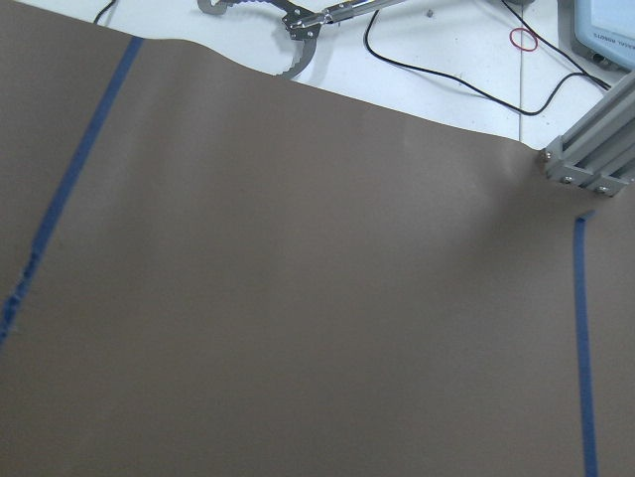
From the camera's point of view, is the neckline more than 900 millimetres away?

neckline not visible

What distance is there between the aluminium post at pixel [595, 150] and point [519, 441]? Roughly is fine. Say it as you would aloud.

two hundred twenty-nine millimetres

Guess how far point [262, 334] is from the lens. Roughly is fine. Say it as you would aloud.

three hundred twelve millimetres

